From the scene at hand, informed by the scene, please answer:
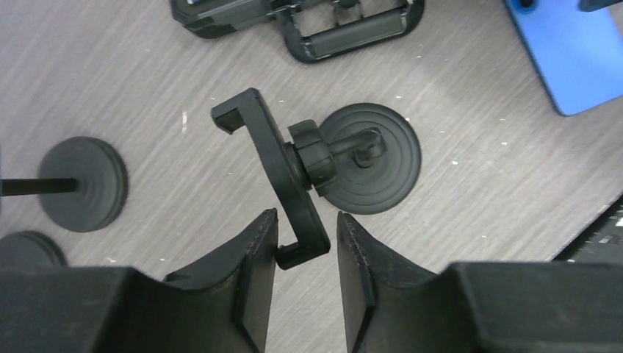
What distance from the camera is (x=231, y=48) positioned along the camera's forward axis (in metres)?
0.35

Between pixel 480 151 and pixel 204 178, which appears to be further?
pixel 204 178

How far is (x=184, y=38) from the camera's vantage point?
35.8cm

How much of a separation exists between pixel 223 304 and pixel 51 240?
1.452 feet

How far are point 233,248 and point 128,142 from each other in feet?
1.11

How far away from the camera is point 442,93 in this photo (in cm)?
31.8

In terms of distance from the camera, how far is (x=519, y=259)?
30.9 cm

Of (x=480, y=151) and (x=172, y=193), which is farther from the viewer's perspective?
(x=172, y=193)

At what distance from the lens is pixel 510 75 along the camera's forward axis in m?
0.31

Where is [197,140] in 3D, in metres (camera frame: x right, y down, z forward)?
(-0.129, -0.042, 0.357)

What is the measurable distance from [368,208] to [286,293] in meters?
0.13

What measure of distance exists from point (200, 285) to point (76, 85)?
0.43 metres

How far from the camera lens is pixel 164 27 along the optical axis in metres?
0.36

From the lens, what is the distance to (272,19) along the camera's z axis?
1.061ft

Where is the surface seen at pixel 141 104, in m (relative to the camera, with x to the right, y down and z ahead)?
(-0.198, -0.085, 0.367)

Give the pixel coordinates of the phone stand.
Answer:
[371, 157]

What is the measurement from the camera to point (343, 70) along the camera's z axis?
33.2 cm

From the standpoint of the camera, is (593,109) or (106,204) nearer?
(593,109)
